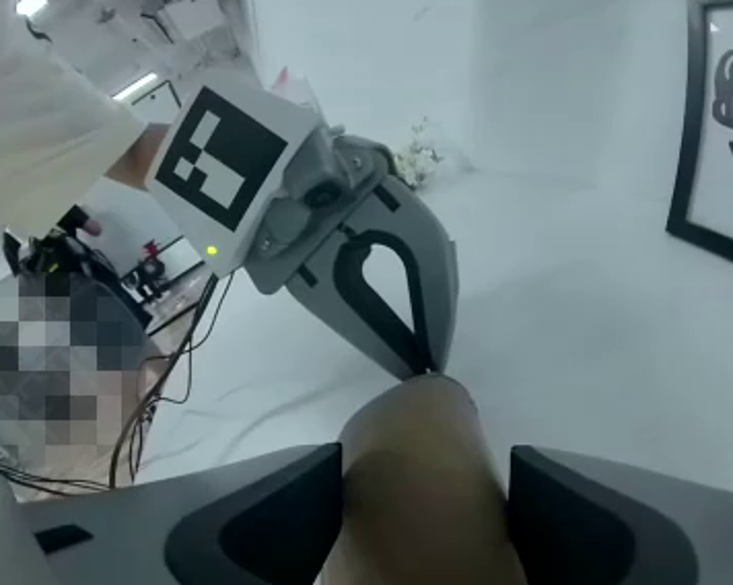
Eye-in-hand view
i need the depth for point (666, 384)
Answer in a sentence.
Measured from the camera, point (666, 384) is 4.5in away.

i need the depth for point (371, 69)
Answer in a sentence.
Measured from the camera, point (371, 69) is 28.7in away.

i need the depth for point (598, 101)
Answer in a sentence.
Measured from the camera, point (598, 101) is 9.4in away.

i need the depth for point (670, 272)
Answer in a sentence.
Measured from the camera, point (670, 272) is 6.3in away.

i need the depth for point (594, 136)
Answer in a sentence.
Measured from the camera, point (594, 136) is 10.4in away.

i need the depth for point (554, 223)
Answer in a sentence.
Measured from the camera, point (554, 223) is 11.1in away.

